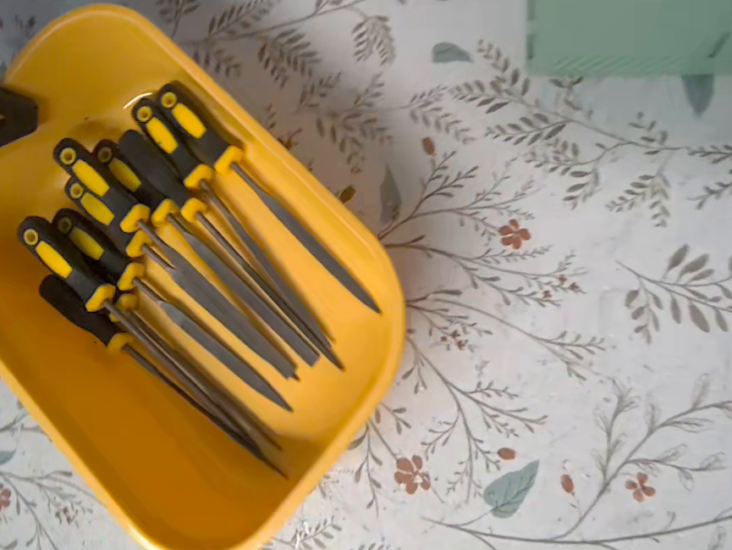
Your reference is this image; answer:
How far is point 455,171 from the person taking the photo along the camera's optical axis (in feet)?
1.011

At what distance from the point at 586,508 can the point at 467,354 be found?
90mm

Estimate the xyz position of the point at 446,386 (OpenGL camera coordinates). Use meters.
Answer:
(0.043, -0.055, -0.296)

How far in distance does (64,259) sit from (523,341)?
10.11 inches

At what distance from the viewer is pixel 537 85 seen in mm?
301

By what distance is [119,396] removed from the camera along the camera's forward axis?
1.062 feet

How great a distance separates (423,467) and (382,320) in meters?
0.075

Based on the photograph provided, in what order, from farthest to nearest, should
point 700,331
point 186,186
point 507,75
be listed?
point 186,186, point 507,75, point 700,331

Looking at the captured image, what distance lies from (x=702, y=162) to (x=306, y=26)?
0.230 metres

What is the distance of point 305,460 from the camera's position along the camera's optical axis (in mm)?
314

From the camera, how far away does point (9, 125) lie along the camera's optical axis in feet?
1.014

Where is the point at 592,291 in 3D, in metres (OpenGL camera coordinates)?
(0.114, -0.008, -0.280)

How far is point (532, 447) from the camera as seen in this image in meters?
0.280

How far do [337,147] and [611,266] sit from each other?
16.2 centimetres

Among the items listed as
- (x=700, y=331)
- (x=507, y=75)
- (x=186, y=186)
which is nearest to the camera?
(x=700, y=331)

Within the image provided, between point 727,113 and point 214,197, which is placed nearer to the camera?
point 727,113

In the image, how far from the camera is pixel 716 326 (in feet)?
0.864

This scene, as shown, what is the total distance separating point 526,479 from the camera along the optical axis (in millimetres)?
279

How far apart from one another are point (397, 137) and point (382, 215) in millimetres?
42

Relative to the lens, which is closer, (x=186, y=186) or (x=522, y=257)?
(x=522, y=257)

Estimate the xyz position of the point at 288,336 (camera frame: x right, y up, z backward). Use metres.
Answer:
(-0.043, -0.032, -0.321)

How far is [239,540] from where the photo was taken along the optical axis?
0.258m
